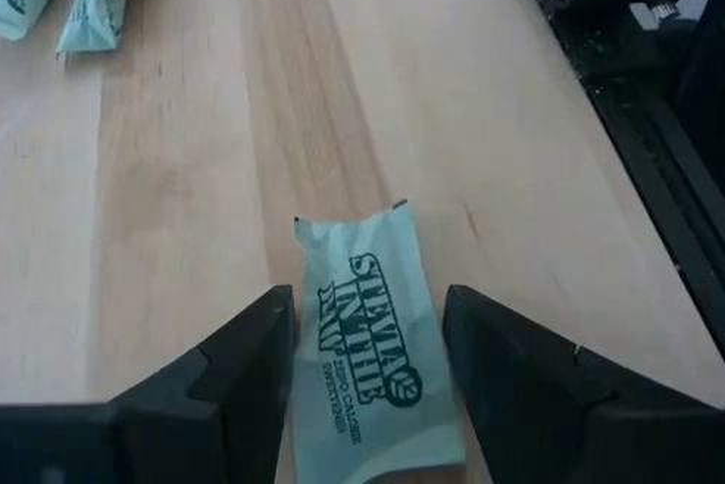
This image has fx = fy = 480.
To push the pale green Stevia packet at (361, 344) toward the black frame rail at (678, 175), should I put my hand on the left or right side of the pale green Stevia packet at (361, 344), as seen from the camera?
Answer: left
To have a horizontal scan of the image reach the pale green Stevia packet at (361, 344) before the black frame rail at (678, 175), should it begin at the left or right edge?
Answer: left
